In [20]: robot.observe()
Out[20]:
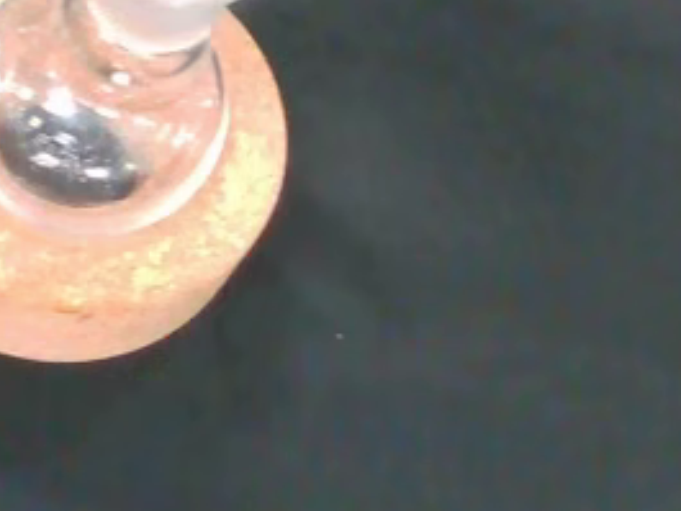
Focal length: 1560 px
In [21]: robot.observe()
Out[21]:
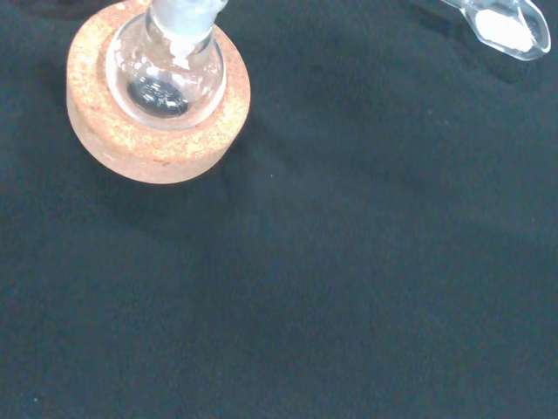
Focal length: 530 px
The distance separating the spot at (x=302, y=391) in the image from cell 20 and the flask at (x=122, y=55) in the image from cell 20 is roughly 8.7 centimeters.
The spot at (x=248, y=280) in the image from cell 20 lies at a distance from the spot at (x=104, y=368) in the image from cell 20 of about 3.6 centimeters.
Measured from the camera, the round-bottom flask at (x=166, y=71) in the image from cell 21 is 21.8 centimeters away.
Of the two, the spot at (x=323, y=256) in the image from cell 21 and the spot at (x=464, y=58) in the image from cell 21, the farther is the spot at (x=464, y=58) in the image from cell 21.
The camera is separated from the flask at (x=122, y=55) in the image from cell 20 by 26.5 centimeters.
